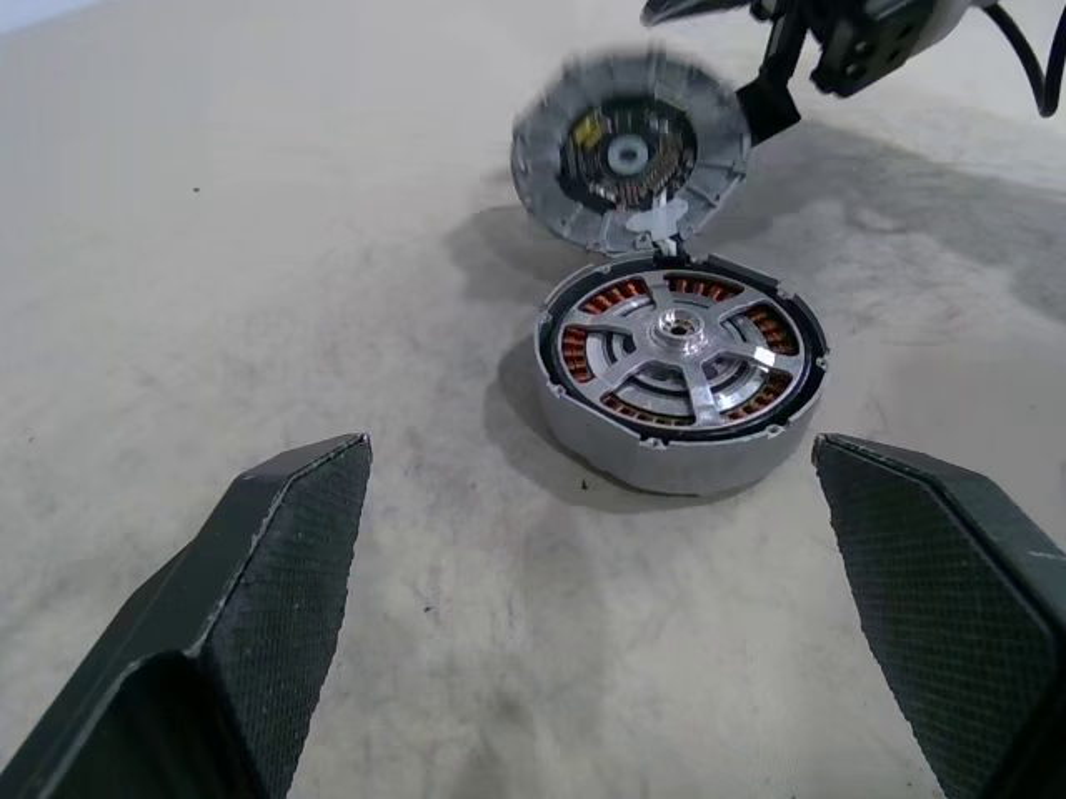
> Ignore everything else; how wide is the lid?
Options: 0.080 meters | 0.283 meters | 0.150 meters | 0.042 meters
0.080 meters
> How far from the camera would you say the spoked rotor is?
Options: 0.202 meters | 0.095 meters
0.202 meters
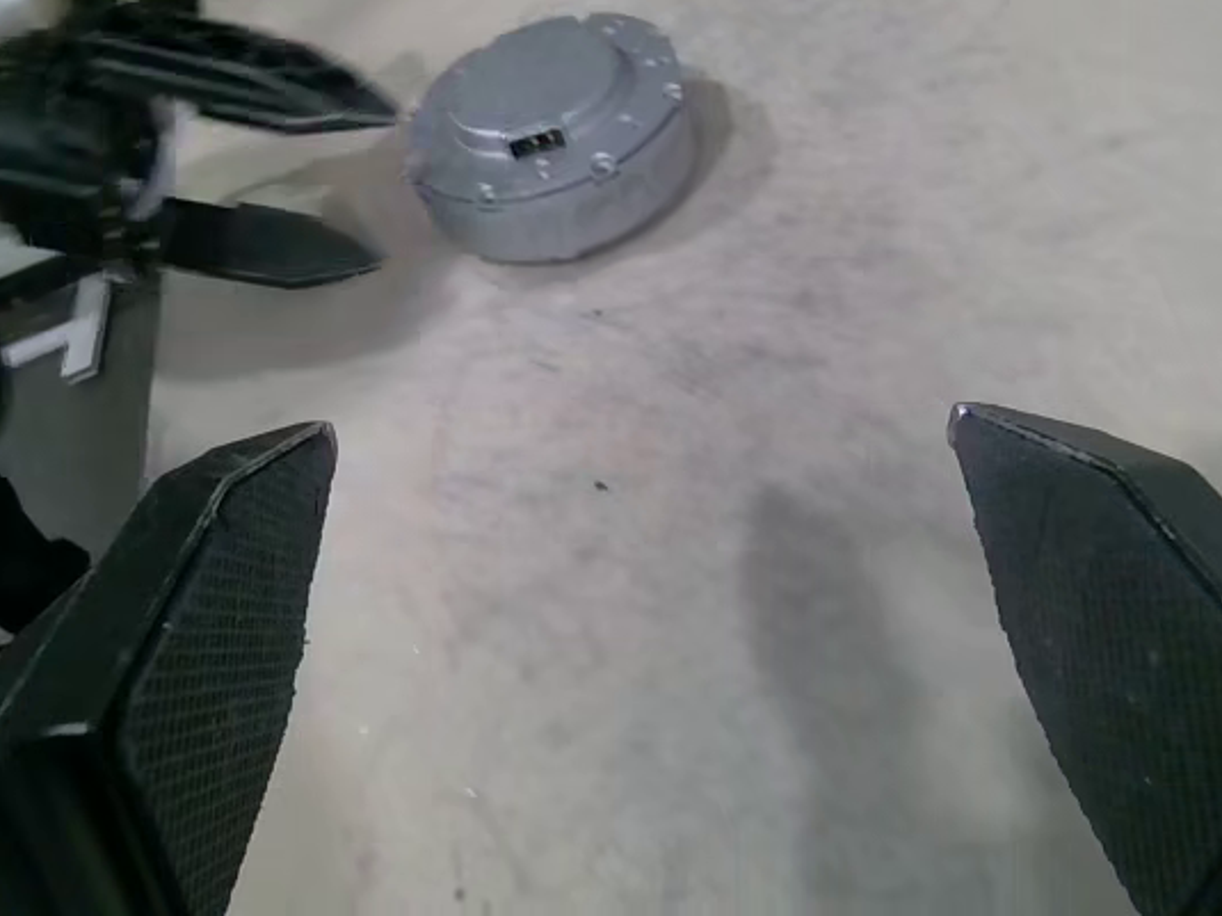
> How far from the camera would you say the lid is?
Options: 0.258 meters | 0.530 meters
0.258 meters
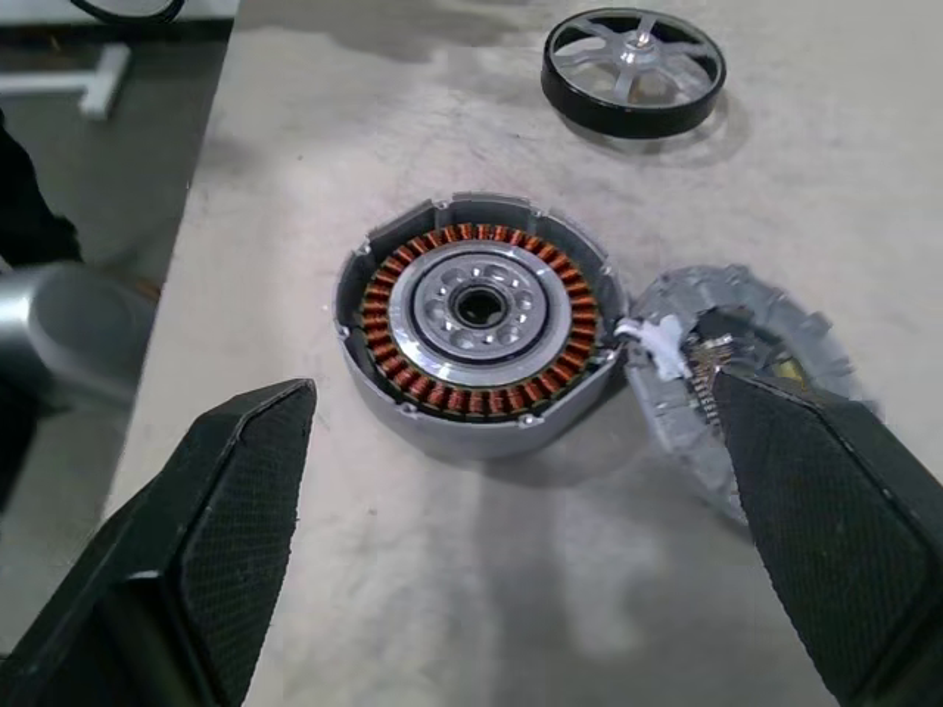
> How far from the camera would you say the round grey copper-ringed motor housing is?
Options: 0.193 meters | 0.289 meters
0.193 meters
